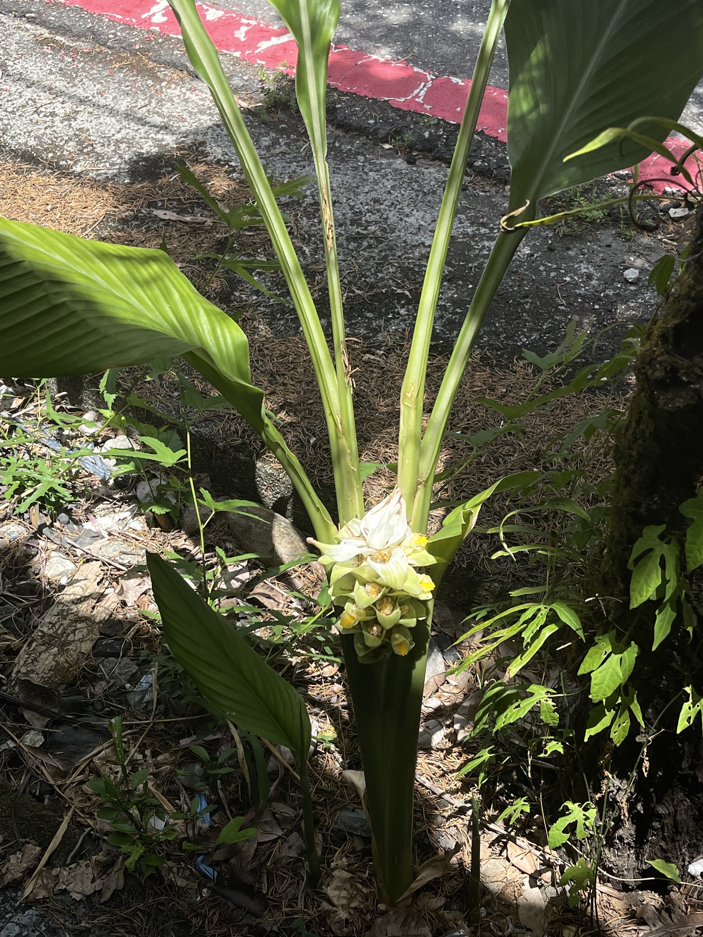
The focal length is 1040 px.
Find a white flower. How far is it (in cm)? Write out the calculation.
Pixel: (380, 578)
Opposite edges: (378, 505), (380, 657)
Span in the image = sqrt((380 - 378)^2 + (657 - 505)^2) = 152 px
Actual span ≈ 13.0 cm
Distance from the camera = focal length * actual span / span in the image = 1040 * 13.0 / 152 = 88.9 cm
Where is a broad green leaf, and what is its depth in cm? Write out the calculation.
Pixel: (227, 664)
Opposite edges: (146, 558), (305, 757)
Span in the image = sqrt((305 - 146)^2 + (757 - 558)^2) = 255 px
Actual span ≈ 22.9 cm
Distance from the camera = focal length * actual span / span in the image = 1040 * 22.9 / 255 = 93.4 cm
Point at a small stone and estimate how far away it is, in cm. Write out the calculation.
Pixel: (267, 535)
Opposite edges: (227, 515), (305, 553)
Span in the image = sqrt((305 - 227)^2 + (553 - 515)^2) = 87 px
Actual span ≈ 12.6 cm
Distance from the camera = focal length * actual span / span in the image = 1040 * 12.6 / 87 = 150.6 cm
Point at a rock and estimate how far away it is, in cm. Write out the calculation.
Pixel: (67, 631)
Opposite edges: (33, 682), (101, 564)
Span in the image = sqrt((101 - 33)^2 + (682 - 564)^2) = 136 px
Actual span ≈ 17.9 cm
Distance from the camera = focal length * actual span / span in the image = 1040 * 17.9 / 136 = 136.9 cm
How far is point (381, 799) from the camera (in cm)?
101.3
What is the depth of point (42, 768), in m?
1.215
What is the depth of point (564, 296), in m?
1.785
